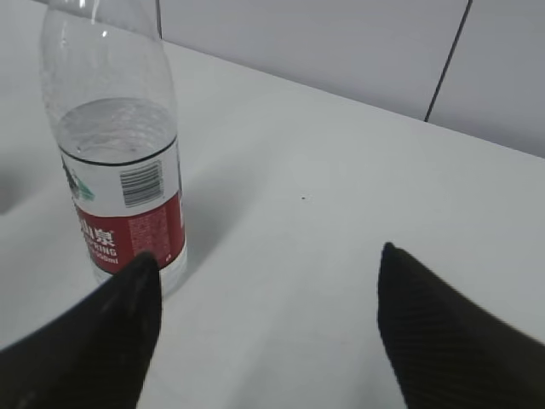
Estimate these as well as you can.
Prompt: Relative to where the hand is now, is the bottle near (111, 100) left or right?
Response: left

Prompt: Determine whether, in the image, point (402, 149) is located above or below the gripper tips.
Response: above

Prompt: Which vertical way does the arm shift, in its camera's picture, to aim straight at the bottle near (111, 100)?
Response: up

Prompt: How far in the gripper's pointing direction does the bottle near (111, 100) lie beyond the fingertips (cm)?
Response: 9.7 cm

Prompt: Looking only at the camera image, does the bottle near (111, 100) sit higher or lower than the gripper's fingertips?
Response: higher

